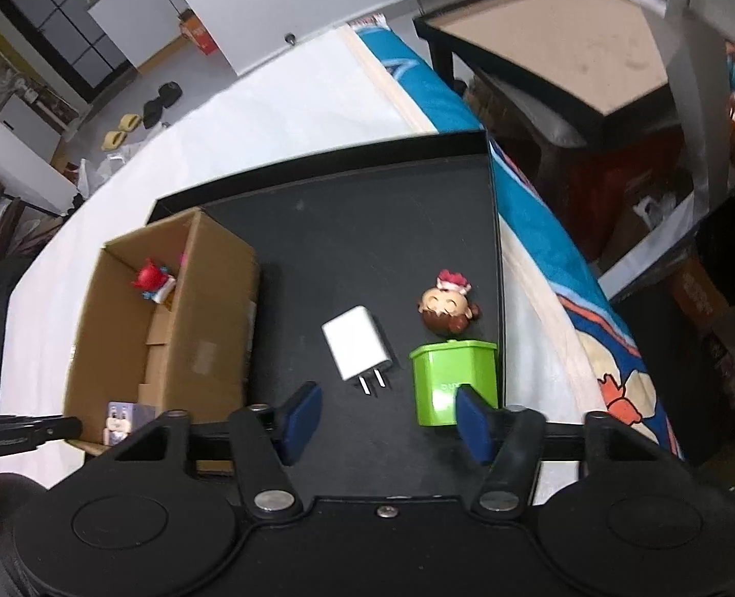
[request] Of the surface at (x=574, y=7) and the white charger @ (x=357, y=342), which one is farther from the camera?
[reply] the surface at (x=574, y=7)
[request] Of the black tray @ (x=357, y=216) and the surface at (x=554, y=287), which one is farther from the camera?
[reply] the black tray @ (x=357, y=216)
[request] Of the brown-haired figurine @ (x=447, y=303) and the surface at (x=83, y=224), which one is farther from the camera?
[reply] the surface at (x=83, y=224)
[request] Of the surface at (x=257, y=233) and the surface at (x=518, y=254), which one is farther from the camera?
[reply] the surface at (x=257, y=233)
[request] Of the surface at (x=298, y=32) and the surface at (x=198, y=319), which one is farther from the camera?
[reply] the surface at (x=298, y=32)
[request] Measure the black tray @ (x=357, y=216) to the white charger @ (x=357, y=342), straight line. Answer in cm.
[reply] around 12.6 cm
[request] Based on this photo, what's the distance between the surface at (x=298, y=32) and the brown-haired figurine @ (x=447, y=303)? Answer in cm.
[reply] around 152.2 cm
